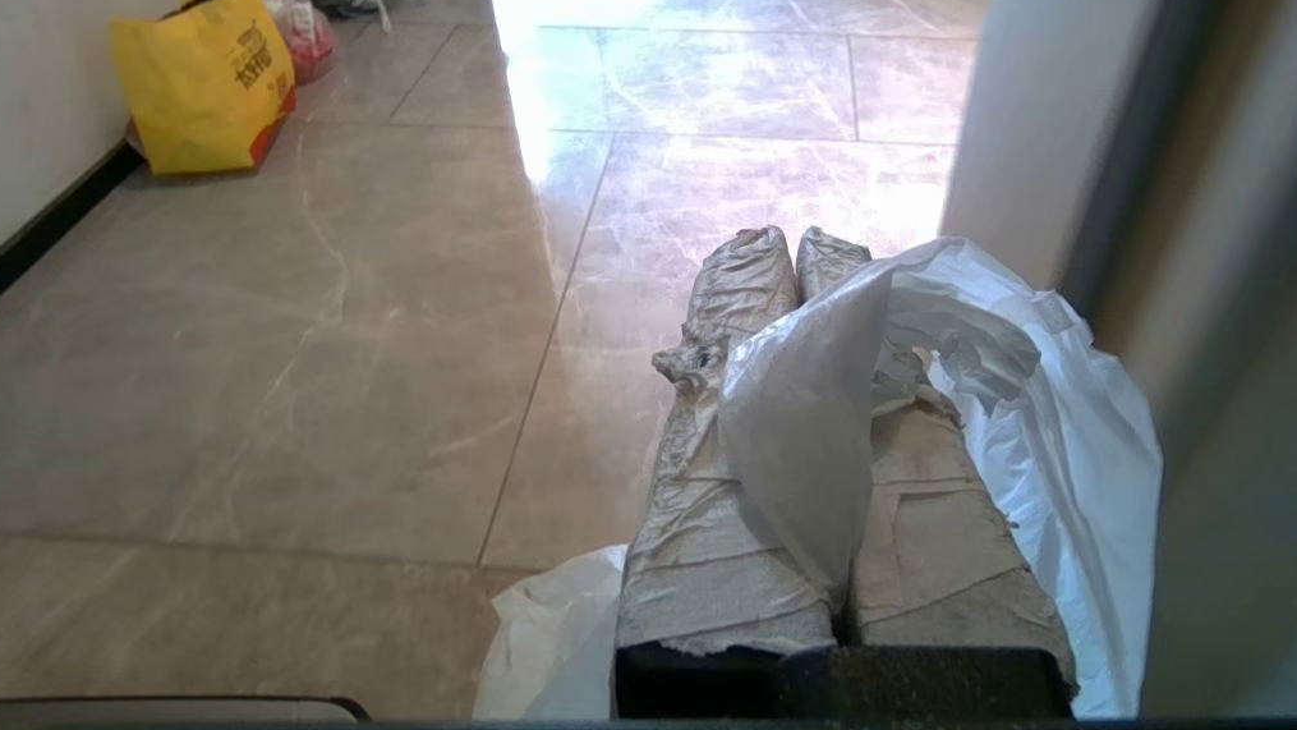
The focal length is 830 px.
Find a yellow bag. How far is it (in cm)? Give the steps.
Position in the image: (202, 62)
Edge pixels: (184, 8), (239, 168)
Span in pixels = √((239 - 184)² + (168 - 8)²) = 169 px
True span ≈ 24.0 cm
Distance from the camera = focal length × true span / span in pixels = 830 × 24.0 / 169 = 117.9 cm
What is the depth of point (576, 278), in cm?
114.4
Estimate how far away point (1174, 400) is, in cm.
24.7
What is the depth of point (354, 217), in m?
1.248
